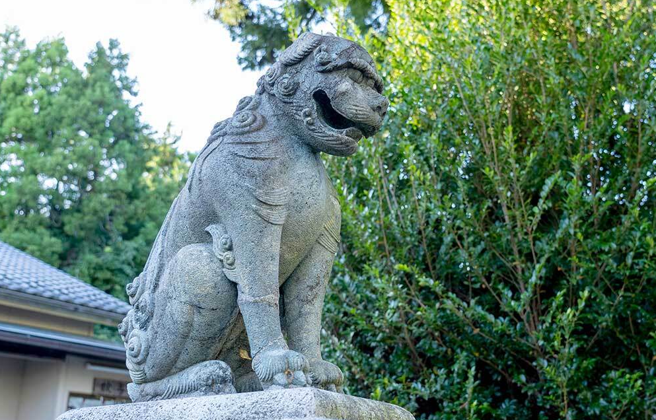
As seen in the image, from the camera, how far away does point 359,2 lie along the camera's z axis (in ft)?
32.9

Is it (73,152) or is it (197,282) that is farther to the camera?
(73,152)

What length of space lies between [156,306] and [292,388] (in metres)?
0.81

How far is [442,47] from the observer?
5.87 m

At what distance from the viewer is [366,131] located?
2.88 m

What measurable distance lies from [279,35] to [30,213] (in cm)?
982

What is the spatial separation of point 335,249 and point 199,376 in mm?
759

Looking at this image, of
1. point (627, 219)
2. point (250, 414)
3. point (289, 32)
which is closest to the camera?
point (250, 414)

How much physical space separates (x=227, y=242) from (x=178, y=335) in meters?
0.41

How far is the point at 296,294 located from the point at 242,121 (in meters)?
0.72

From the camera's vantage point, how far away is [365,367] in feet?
18.6

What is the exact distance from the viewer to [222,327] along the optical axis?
276 centimetres

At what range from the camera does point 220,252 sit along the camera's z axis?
2731 millimetres

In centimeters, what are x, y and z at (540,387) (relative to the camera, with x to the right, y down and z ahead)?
(152, 127, 517)

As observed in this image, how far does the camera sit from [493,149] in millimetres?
5316

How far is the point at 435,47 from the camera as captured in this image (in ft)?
19.1

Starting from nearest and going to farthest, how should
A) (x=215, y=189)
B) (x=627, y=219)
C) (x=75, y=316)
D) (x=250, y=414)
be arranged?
(x=250, y=414)
(x=215, y=189)
(x=627, y=219)
(x=75, y=316)

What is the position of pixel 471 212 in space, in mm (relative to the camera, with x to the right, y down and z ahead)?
(1057, 17, 5324)

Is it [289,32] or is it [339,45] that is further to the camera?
[289,32]

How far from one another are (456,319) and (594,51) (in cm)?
232

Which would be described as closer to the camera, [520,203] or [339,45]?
[339,45]

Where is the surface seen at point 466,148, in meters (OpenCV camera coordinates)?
(1.08, -0.48, 5.65)

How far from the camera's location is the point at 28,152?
18066mm
